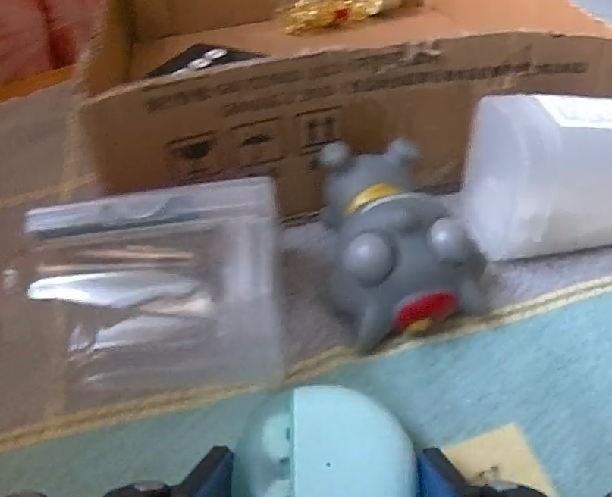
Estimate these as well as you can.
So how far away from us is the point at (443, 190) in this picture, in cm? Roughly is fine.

26 cm

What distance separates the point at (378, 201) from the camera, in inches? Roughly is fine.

8 in

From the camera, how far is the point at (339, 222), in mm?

216 mm

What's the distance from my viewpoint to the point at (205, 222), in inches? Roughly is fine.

7 in

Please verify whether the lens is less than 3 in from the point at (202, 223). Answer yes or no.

no

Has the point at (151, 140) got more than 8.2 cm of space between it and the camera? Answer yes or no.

yes

